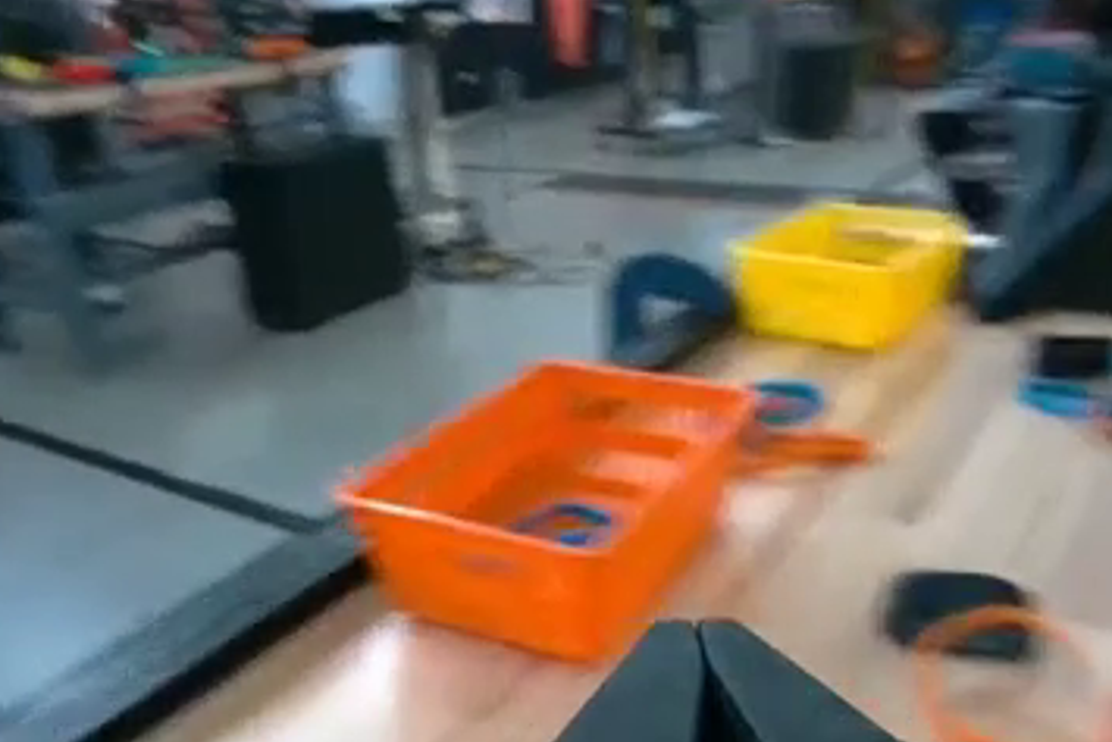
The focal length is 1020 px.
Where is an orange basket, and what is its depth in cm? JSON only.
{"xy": [599, 439], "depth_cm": 47.8}
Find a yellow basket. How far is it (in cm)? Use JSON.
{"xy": [844, 270], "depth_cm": 61.3}
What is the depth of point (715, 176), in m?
5.328
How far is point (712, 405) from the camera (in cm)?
44.3
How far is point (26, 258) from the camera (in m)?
3.505
